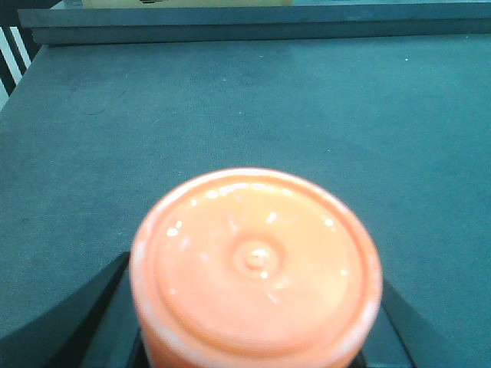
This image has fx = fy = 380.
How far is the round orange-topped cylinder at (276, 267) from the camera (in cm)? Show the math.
Real size ≈ 5.3 cm
Edge pixels: (130, 267), (380, 267)
Size in pixels = 380 - 130 = 250 px
Depth = focal length · real size / size in pixels = 380 · 5.3 / 250 = 8.1 cm
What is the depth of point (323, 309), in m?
0.074
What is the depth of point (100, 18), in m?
0.756
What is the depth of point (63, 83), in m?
0.743
